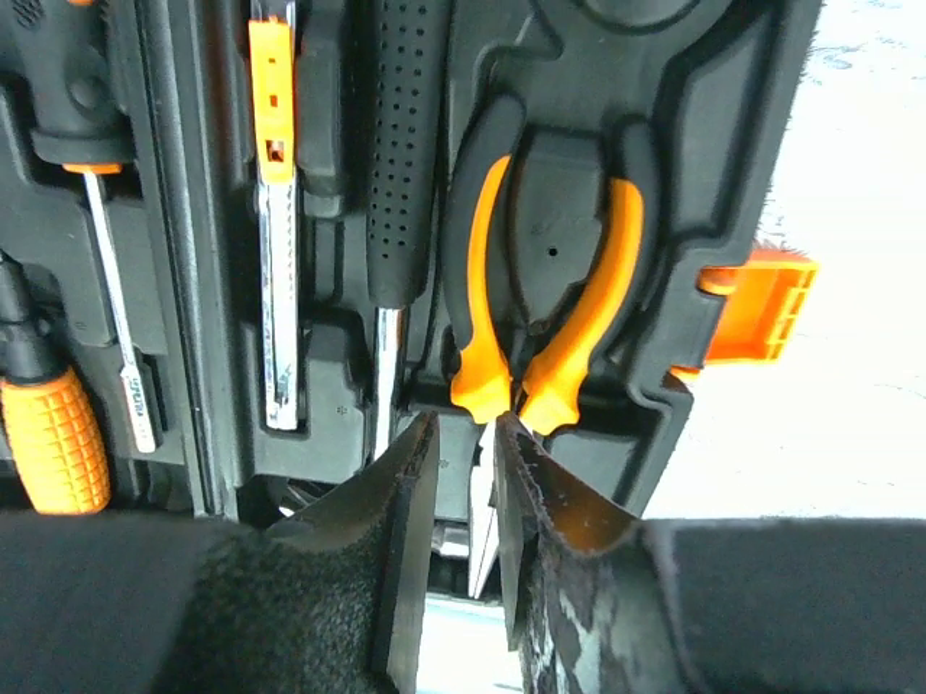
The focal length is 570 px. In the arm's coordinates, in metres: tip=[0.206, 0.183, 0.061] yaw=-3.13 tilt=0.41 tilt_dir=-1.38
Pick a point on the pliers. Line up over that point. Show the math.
Pliers: at (481, 386)
Spot straight below the gripper: (473, 373)
Gap right in the picture ≈ 0.002 m
Gap up in the picture ≈ -0.004 m
Picture right, in the arm's axes = (cos(yaw), sin(yaw)) = (cos(-3.13), sin(-3.13)) = (-1.000, -0.012)
Picture up, in the arm's axes = (-sin(yaw), cos(yaw)) = (0.012, -1.000)
Move = gap right × picture right + gap up × picture up = 0.002 × (-1.000, -0.012) + (-0.004) × (0.012, -1.000) = (-0.002, 0.004) m
Target = tip + move = (0.206, 0.183) + (-0.002, 0.004) = (0.204, 0.187) m
Length of the move = √((-0.002)² + 0.004²) = 0.004 m
Lined up before moving (within 0.02 m)? 0.004 < 0.02, so yes
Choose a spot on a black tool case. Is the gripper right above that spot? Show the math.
Black tool case: at (705, 73)
Spot straight below the gripper: (473, 373)
Gap right in the picture ≈ 0.056 m
Gap up in the picture ≈ 0.083 m
Picture right, in the arm's axes = (cos(yaw), sin(yaw)) = (cos(-3.13), sin(-3.13)) = (-1.000, -0.012)
Picture up, in the arm's axes = (-sin(yaw), cos(yaw)) = (0.012, -1.000)
Move = gap right × picture right + gap up × picture up = 0.056 × (-1.000, -0.012) + 0.083 × (0.012, -1.000) = (-0.055, -0.084) m
Target = tip + move = (0.206, 0.183) + (-0.055, -0.084) = (0.151, 0.099) m
Length of the move = √((-0.055)² + (-0.084)²) = 0.100 m
Lined up (within 0.02 m)? 0.100 ≥ 0.02, so no
